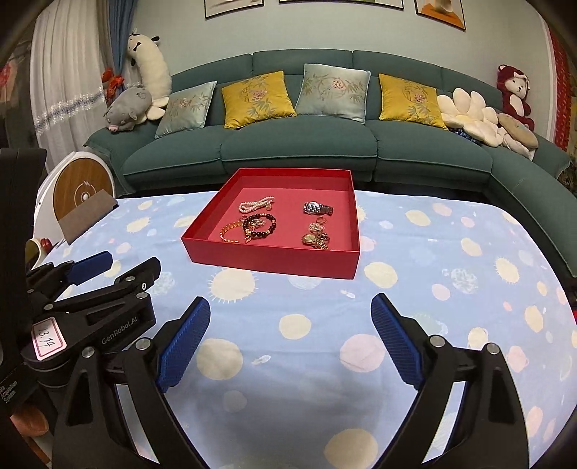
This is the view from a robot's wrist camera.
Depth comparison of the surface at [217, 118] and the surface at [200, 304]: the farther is the surface at [217, 118].
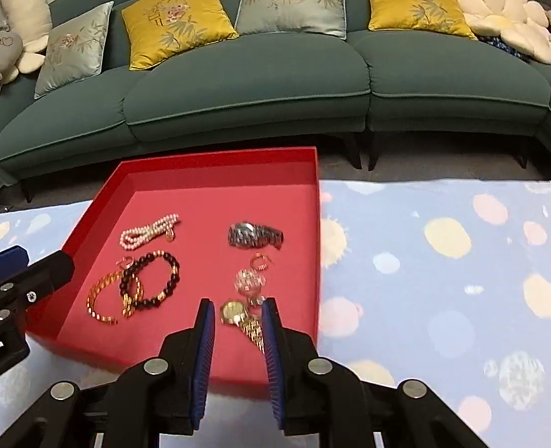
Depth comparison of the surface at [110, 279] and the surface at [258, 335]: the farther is the surface at [110, 279].
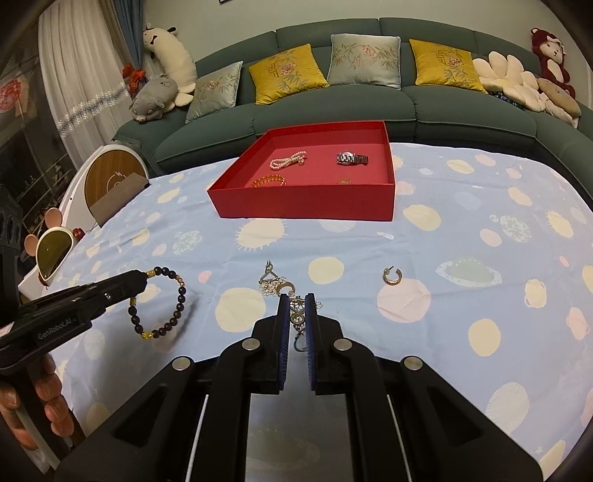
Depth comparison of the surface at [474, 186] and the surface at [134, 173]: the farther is the surface at [134, 173].
